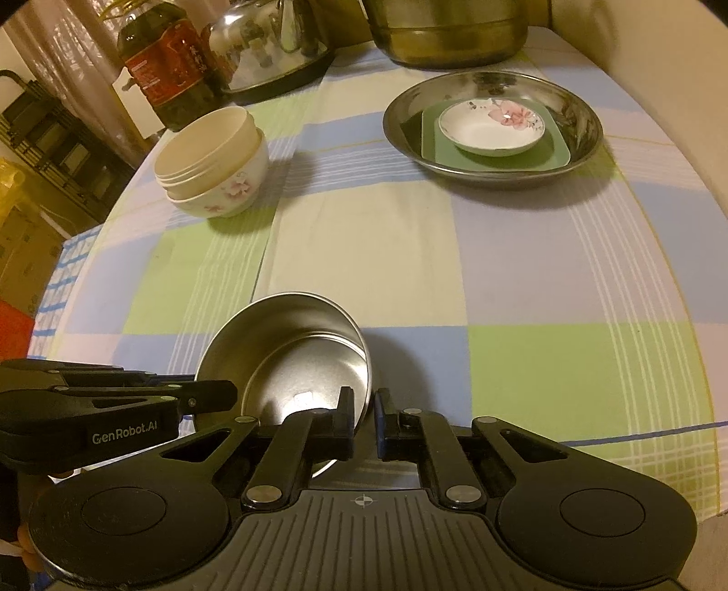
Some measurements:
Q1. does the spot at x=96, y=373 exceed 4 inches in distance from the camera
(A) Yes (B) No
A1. (A) Yes

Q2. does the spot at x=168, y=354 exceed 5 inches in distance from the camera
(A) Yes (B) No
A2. (A) Yes

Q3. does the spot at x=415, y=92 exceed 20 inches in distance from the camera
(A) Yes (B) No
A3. (B) No

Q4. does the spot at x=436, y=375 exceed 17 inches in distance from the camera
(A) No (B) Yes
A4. (A) No

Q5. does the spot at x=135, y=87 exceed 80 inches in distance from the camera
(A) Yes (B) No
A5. (B) No

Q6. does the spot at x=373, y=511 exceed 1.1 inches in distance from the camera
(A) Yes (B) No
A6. (A) Yes

